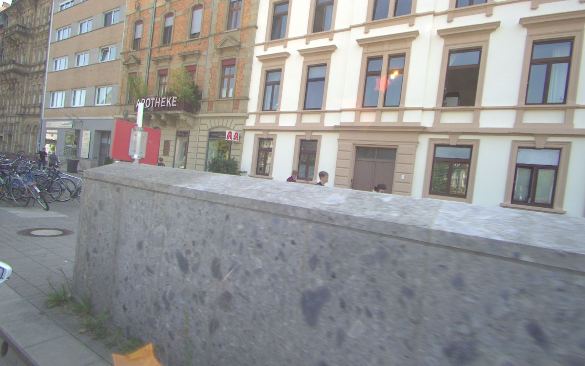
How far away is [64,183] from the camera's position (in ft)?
28.4

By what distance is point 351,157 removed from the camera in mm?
13118

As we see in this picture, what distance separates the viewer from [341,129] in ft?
43.5

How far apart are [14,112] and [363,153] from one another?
3986cm

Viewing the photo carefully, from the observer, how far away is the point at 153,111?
742 inches

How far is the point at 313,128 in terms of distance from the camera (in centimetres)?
1407

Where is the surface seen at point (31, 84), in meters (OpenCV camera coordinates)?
(-27.79, -10.90, 31.83)

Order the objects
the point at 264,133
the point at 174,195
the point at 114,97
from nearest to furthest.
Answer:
1. the point at 174,195
2. the point at 264,133
3. the point at 114,97

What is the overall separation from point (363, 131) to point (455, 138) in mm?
3522

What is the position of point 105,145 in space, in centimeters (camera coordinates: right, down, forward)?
(-1547, -365, 2476)

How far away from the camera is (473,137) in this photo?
35.9 ft

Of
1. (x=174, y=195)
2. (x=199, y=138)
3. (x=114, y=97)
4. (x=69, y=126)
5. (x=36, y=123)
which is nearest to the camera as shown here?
(x=174, y=195)

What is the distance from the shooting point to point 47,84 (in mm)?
29622

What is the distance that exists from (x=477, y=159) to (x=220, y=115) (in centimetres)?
1279

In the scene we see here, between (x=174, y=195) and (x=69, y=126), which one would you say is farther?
(x=69, y=126)

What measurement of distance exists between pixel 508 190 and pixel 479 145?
1.78 m

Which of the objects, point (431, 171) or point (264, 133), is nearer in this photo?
point (431, 171)

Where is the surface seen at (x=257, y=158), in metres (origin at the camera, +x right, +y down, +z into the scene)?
(-1.94, -1.68, 16.16)

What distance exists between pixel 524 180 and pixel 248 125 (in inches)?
488

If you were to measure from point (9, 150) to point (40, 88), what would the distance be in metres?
8.55

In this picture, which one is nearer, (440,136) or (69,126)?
(440,136)

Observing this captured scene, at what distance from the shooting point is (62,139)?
90.7 feet

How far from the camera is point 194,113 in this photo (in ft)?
60.3
